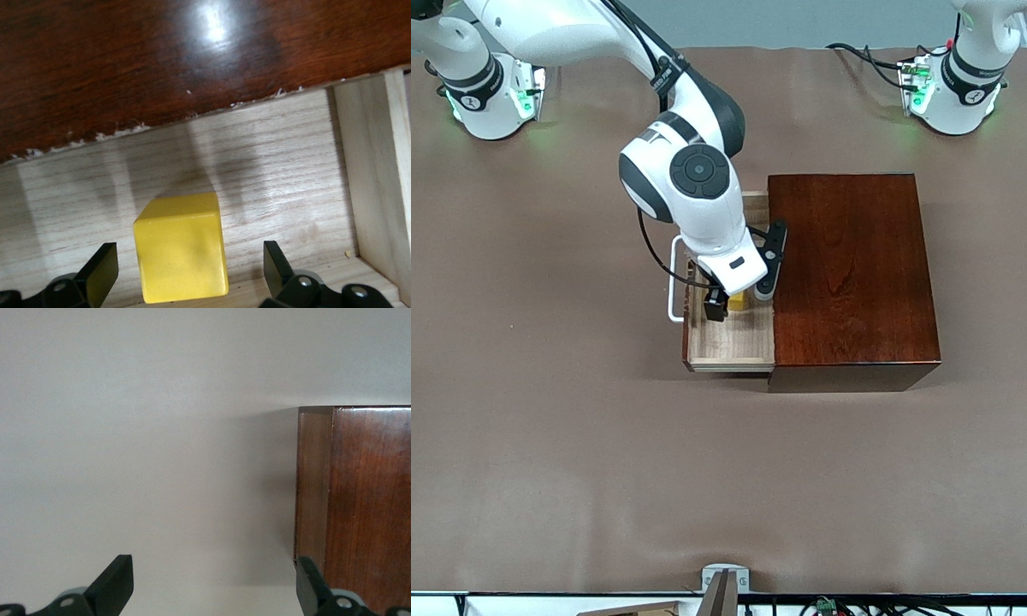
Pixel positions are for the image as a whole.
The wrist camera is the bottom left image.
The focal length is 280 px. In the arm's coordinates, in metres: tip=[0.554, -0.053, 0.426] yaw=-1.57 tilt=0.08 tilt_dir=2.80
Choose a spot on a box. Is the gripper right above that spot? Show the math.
Box: pixel (388, 498)
Going straight down, the gripper lands at: (233, 462)
Error right in the image ≈ 0.219 m
Error up in the image ≈ -0.023 m
Image right, in the arm's axes = (cos(yaw), sin(yaw)) = (cos(-1.57), sin(-1.57)) = (0.001, -1.000)
Image up, in the arm's axes = (-sin(yaw), cos(yaw)) = (1.000, 0.001)
Move = error right × image right + error up × image up = 0.219 × (0.001, -1.000) + (-0.023) × (1.000, 0.001) = (-0.023, -0.219) m
Target = tip + move = (0.554, -0.053) + (-0.023, -0.219) = (0.531, -0.272) m
Distance to move = √((-0.023)² + (-0.219)²) = 0.220 m
Lined up (within 0.02 m)? 0.220 ≥ 0.02, so no
